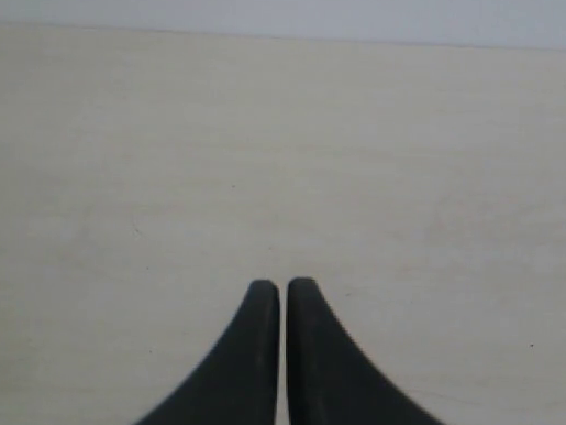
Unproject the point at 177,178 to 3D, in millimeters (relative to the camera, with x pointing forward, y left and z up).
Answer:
(436, 85, 27)

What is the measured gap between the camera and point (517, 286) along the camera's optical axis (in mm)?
364

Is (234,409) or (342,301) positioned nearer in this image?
(234,409)

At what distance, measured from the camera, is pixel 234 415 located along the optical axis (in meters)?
0.070

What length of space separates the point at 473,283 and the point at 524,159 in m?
0.171

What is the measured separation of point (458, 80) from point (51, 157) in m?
0.421

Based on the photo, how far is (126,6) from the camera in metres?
0.636

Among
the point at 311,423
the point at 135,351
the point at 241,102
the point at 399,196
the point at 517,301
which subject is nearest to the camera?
the point at 311,423

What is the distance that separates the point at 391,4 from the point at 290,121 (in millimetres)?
224

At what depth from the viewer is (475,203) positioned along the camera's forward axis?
429 millimetres

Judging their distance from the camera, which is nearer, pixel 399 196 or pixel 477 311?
pixel 477 311

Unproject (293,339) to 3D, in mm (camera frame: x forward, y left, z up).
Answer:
(94, -2, -22)

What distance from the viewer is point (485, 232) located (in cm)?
40.2

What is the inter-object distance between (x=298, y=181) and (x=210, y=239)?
9.5 cm

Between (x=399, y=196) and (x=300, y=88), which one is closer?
(x=399, y=196)

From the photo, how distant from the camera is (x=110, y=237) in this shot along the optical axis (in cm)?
38.2

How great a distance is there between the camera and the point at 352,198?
42.6cm

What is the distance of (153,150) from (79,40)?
255 millimetres

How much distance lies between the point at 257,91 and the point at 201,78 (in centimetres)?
6.5

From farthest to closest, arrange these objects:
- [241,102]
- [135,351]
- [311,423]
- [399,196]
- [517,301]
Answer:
[241,102] > [399,196] > [517,301] > [135,351] > [311,423]

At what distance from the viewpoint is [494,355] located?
0.324m

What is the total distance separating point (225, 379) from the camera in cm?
7.9

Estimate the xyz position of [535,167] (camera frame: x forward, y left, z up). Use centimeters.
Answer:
(46.8, -21.8, 3.9)
